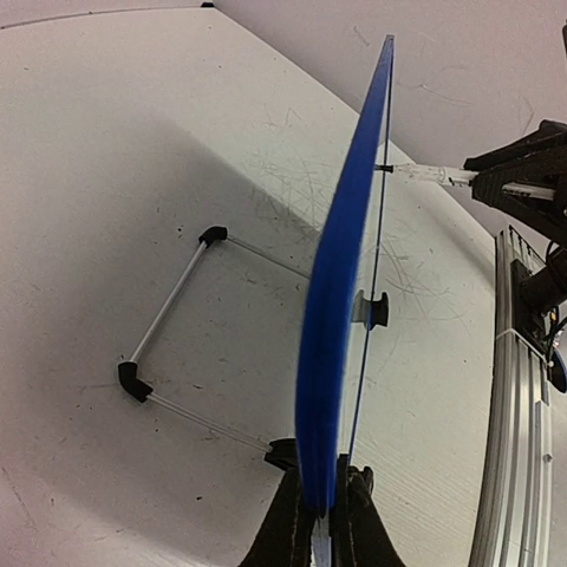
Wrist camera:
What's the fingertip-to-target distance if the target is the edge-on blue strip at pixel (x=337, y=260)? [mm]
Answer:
That's about 67 millimetres.
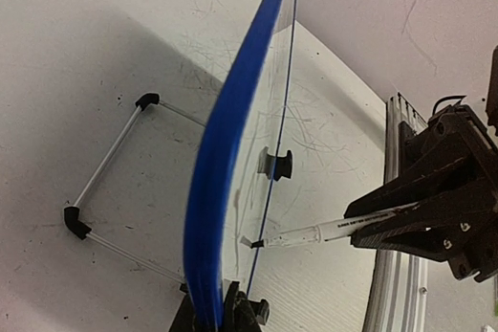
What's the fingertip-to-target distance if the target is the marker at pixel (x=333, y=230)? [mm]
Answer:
That's about 83 millimetres.
